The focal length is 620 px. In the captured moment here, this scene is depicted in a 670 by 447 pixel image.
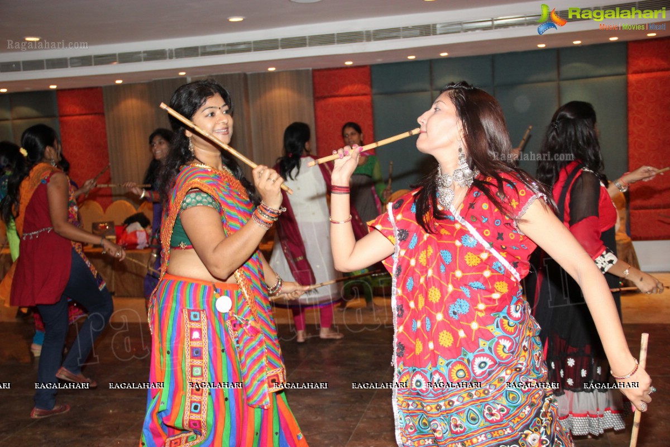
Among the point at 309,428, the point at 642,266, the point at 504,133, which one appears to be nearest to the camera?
the point at 504,133

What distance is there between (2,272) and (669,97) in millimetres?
7426

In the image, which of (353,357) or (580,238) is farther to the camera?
(353,357)

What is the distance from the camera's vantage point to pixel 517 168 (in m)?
1.59

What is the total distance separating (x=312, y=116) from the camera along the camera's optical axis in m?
7.64

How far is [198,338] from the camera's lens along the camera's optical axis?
1.94m

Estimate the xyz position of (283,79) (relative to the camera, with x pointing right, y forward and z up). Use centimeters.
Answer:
(-63, 762, 178)

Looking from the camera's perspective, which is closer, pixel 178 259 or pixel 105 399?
pixel 178 259

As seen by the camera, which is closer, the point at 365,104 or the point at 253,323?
the point at 253,323

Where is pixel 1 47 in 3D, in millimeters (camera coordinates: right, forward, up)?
(-3550, 6574, 1869)

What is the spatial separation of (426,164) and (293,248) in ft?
9.10

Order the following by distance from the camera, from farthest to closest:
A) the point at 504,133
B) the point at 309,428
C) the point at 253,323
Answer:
the point at 309,428 > the point at 253,323 > the point at 504,133

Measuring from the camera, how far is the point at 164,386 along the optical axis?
1965 millimetres

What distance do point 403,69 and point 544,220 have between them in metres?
6.21

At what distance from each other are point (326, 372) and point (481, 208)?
2606 mm

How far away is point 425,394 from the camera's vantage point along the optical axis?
1.55 m

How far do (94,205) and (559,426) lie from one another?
710 centimetres

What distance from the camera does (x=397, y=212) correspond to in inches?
66.9

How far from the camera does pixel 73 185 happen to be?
4.79 m

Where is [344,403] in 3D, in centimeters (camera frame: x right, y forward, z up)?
(5, 339, -99)

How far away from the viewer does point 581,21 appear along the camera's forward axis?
18.6 ft

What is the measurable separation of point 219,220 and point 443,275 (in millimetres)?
727

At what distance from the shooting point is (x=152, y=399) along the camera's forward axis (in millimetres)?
1990
